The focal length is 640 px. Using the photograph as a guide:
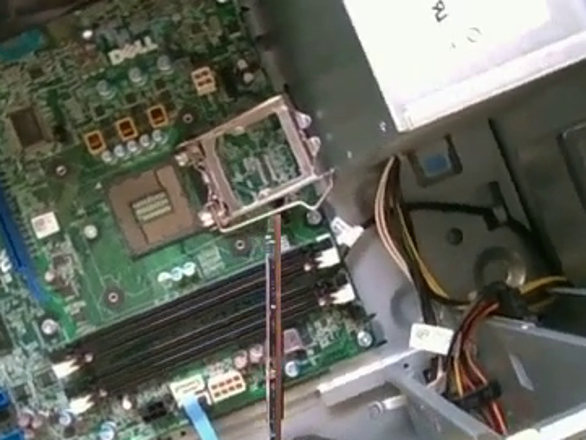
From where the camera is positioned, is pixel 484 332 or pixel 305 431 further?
pixel 305 431

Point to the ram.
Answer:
(271,356)

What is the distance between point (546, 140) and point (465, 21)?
5.18 inches

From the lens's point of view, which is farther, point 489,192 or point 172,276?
point 489,192

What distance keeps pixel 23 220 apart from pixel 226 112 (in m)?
0.126

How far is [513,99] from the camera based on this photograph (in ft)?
0.936

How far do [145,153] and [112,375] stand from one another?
12.2 cm

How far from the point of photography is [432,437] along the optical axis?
0.319m

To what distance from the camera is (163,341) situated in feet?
1.113

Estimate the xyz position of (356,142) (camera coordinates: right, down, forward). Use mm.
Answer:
(25, -32, 272)

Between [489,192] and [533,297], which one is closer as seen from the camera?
[533,297]

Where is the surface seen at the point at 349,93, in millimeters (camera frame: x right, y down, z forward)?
(21, -49, 255)

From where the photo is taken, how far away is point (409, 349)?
0.367 m

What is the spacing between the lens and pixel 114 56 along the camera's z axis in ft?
1.150

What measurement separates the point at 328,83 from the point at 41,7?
133 mm

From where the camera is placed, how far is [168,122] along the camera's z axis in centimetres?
34.5

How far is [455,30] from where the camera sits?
0.221m

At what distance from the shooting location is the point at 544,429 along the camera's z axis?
0.209m
